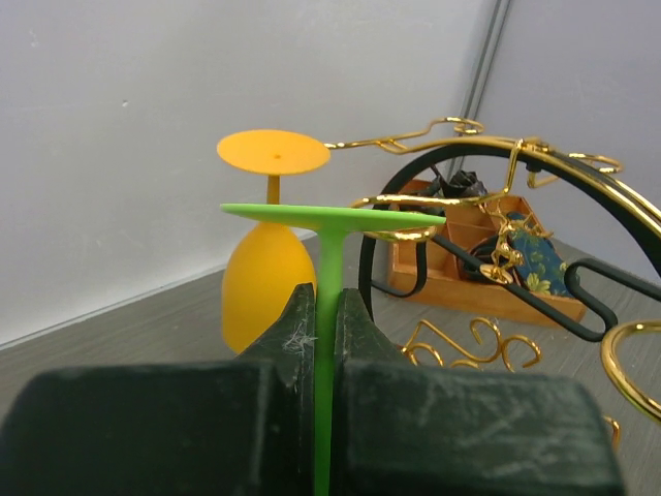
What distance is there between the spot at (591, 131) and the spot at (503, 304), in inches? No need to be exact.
17 in

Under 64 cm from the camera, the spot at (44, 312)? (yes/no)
Yes

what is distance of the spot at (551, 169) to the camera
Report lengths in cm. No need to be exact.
23 cm

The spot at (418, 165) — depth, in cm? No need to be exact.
31 cm

